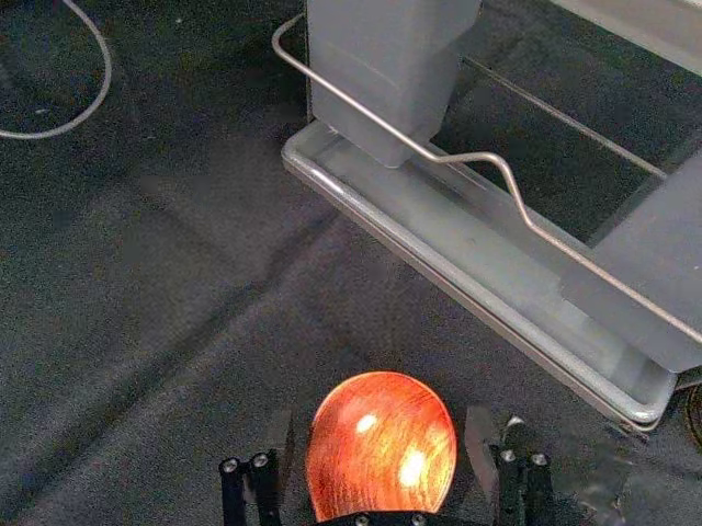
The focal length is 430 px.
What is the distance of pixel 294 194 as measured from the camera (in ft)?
0.872

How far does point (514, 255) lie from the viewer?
0.789 ft

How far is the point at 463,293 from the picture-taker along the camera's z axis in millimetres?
234

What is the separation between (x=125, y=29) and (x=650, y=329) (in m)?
0.386

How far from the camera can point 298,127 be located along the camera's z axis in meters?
0.288

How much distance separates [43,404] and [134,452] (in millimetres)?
55

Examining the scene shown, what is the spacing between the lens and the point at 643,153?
30.4 centimetres

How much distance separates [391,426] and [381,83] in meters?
0.148

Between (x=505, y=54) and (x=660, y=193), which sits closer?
(x=660, y=193)

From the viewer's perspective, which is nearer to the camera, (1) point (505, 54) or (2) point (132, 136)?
(2) point (132, 136)

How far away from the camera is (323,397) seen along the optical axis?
21.8 centimetres

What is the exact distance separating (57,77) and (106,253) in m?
0.152

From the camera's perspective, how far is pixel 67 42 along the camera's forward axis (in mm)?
315

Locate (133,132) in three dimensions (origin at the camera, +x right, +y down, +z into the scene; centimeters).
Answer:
(-14.3, -8.7, 28.2)

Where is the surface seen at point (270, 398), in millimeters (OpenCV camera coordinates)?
(-40, 68, 217)

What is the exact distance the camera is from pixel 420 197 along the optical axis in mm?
255

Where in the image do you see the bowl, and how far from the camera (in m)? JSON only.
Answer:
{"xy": [383, 470], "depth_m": 0.178}

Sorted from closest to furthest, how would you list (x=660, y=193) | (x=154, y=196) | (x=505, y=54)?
(x=660, y=193) < (x=154, y=196) < (x=505, y=54)
